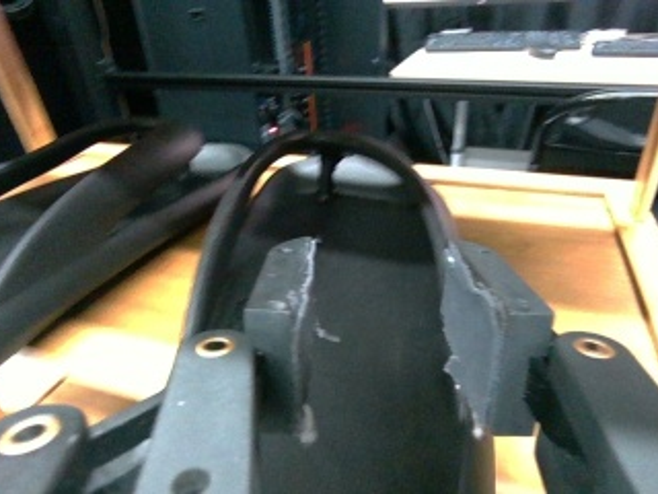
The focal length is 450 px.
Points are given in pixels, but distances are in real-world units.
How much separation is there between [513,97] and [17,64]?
0.85m

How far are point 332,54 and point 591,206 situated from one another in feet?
5.92

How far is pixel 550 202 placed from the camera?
0.27 m

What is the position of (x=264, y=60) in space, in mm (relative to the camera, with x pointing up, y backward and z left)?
(712, -1711, 246)

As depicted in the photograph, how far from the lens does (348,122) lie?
5.295 ft

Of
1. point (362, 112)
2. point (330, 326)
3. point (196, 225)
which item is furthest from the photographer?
point (362, 112)

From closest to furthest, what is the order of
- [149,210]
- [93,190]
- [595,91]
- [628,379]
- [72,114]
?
[628,379], [93,190], [149,210], [595,91], [72,114]

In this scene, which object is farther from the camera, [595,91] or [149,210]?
[595,91]

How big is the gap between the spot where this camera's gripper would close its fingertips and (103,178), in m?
0.15

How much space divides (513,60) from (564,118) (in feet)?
1.04

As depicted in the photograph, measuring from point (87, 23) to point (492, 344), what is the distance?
1440 millimetres

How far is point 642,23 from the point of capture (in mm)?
1539

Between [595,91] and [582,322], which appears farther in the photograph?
[595,91]

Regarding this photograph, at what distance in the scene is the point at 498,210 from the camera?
26.9 centimetres

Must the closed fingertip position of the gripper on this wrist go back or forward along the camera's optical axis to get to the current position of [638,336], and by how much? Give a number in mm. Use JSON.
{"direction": "forward", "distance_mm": 62}

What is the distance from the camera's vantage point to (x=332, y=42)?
1851mm

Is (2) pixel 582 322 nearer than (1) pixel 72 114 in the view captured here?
Yes

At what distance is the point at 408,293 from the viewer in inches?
7.24

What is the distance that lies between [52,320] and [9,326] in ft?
0.07

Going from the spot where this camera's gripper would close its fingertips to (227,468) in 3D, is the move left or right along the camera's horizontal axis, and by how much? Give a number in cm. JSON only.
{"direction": "left", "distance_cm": 2.3}

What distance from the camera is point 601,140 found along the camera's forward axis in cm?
98.0

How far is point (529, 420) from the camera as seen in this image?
0.08 metres

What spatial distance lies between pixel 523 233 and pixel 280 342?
20.9 cm

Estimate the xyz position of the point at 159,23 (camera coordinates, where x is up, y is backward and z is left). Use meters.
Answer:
(0.636, -1.278, 0.482)

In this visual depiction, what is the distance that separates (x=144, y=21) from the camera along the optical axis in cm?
126.8

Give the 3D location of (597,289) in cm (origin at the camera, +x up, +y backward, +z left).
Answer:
(-1.9, -20.0, -12.3)

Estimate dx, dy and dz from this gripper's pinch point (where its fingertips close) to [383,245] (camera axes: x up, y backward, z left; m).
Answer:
(0.007, -0.102, -0.014)
